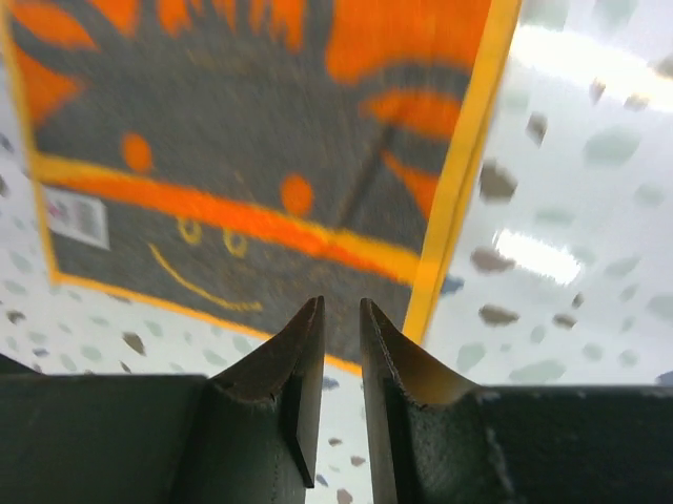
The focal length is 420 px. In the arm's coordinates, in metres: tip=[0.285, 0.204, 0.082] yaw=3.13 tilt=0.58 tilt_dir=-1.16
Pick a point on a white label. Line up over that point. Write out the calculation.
White label: pixel (78, 217)
Going straight down, the gripper lands at: (377, 249)
Error right in the image ≈ -0.194 m
Error up in the image ≈ 0.004 m
Image right, in the arm's axes = (cos(yaw), sin(yaw)) = (cos(3.13), sin(3.13)) = (-1.000, 0.012)
Image up, in the arm's axes = (-sin(yaw), cos(yaw)) = (-0.012, -1.000)
Move = error right · image right + error up · image up = -0.194 · (-1.000, 0.012) + 0.004 · (-0.012, -1.000) = (0.194, -0.006) m
Target = tip + move = (0.285, 0.204) + (0.194, -0.006) = (0.479, 0.198) m
Distance to move = √(0.194² + (-0.006)²) = 0.194 m
Lined up already (within 0.02 m)? 0.194 ≥ 0.02, so no
